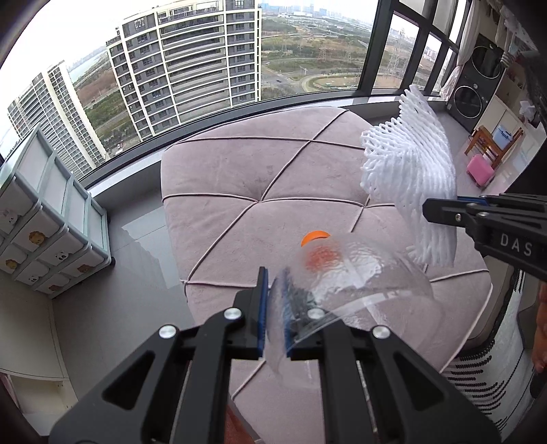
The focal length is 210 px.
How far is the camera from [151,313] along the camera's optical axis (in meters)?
0.766

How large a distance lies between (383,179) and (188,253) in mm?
265

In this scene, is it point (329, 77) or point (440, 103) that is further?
point (440, 103)

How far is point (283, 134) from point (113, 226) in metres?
1.114

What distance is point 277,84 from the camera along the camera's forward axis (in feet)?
4.032

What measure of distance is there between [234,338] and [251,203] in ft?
0.882

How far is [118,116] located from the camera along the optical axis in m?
0.827

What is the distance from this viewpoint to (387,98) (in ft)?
4.995

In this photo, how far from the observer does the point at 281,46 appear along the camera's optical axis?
993 millimetres

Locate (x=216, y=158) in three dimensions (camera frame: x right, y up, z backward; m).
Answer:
(-0.113, 0.121, -0.375)

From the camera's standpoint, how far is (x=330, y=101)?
1334mm

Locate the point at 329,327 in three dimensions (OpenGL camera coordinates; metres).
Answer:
(0.020, -0.039, -0.071)

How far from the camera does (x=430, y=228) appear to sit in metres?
0.168

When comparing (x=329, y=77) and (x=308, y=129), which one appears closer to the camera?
(x=308, y=129)

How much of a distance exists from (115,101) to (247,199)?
1.110 metres

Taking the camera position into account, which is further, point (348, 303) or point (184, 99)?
point (184, 99)

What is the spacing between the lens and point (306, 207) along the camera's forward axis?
1.071ft

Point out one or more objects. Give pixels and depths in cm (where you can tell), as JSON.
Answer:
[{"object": "wooden chair", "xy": [489, 140]}, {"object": "orange cap", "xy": [314, 236]}, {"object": "pink stool", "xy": [480, 169]}, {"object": "pink ottoman", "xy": [239, 178], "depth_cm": 35.2}, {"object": "net", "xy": [413, 178]}, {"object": "clear plastic bottle", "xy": [345, 283]}]
